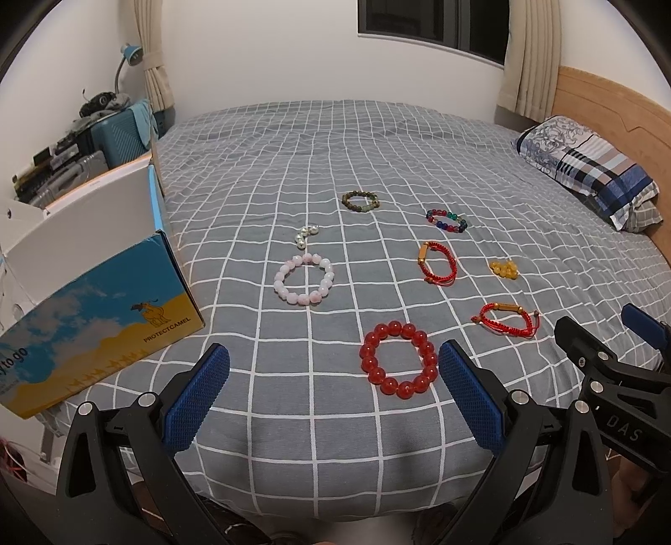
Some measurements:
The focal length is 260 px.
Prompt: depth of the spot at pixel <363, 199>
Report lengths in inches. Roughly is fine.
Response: 16 inches.

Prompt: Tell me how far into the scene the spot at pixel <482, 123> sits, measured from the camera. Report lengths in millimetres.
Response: 975 millimetres.

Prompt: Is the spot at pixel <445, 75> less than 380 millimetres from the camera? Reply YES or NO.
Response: NO.

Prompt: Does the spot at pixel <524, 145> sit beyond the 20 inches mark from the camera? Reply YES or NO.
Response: YES.

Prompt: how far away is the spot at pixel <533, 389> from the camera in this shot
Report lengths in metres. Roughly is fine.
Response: 0.17 metres.

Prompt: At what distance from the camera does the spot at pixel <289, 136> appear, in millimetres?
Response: 782 millimetres.

